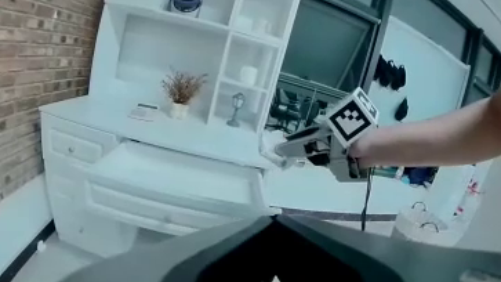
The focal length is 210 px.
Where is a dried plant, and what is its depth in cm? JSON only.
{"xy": [182, 87], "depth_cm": 100.3}
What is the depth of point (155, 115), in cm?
95.2
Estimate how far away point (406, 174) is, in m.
2.13
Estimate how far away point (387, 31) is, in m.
1.80
